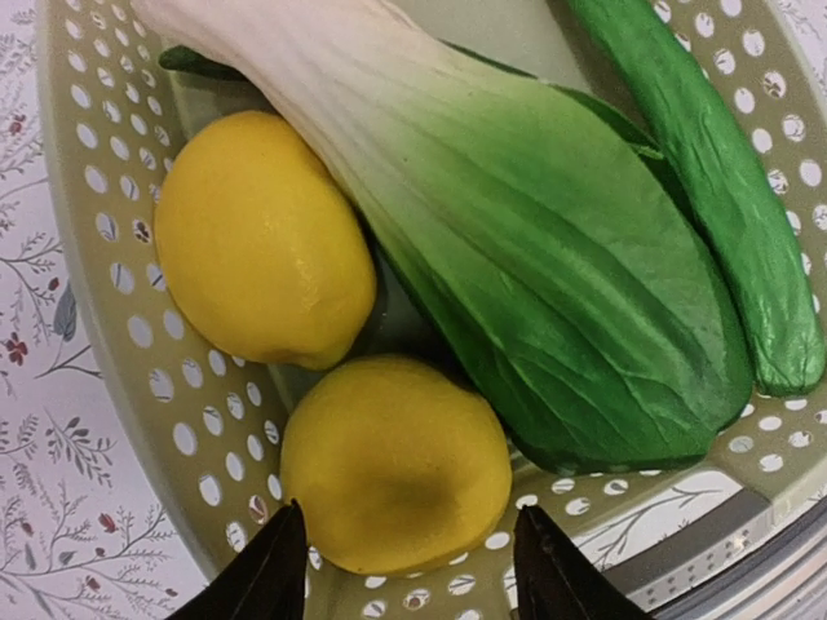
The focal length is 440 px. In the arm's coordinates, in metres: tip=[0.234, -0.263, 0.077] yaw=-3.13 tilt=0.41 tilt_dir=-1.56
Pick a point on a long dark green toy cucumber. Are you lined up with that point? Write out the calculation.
Long dark green toy cucumber: at (739, 213)
Spot straight below the gripper: (411, 492)
Gap right in the picture ≈ 0.104 m
Gap up in the picture ≈ 0.080 m
Picture right, in the arm's axes = (cos(yaw), sin(yaw)) = (cos(-3.13), sin(-3.13)) = (-1.000, -0.012)
Picture up, in the arm's axes = (-sin(yaw), cos(yaw)) = (0.012, -1.000)
Move = gap right × picture right + gap up × picture up = 0.104 × (-1.000, -0.012) + 0.080 × (0.012, -1.000) = (-0.103, -0.081) m
New position = tip + move = (0.234, -0.263) + (-0.103, -0.081) = (0.131, -0.344) m
Length of the move = √((-0.103)² + (-0.081)²) = 0.131 m
Lined up (within 0.02 m)? 0.131 ≥ 0.02, so no
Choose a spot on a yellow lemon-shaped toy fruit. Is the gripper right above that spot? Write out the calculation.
Yellow lemon-shaped toy fruit: at (265, 257)
Spot straight below the gripper: (411, 492)
Gap right in the picture ≈ -0.037 m
Gap up in the picture ≈ 0.062 m
Picture right, in the arm's axes = (cos(yaw), sin(yaw)) = (cos(-3.13), sin(-3.13)) = (-1.000, -0.012)
Picture up, in the arm's axes = (-sin(yaw), cos(yaw)) = (0.012, -1.000)
Move = gap right × picture right + gap up × picture up = -0.037 × (-1.000, -0.012) + 0.062 × (0.012, -1.000) = (0.038, -0.062) m
New position = tip + move = (0.234, -0.263) + (0.038, -0.062) = (0.272, -0.325) m
Length of the move = √(0.038² + (-0.062)²) = 0.073 m
Lined up (within 0.02 m)? 0.073 ≥ 0.02, so no
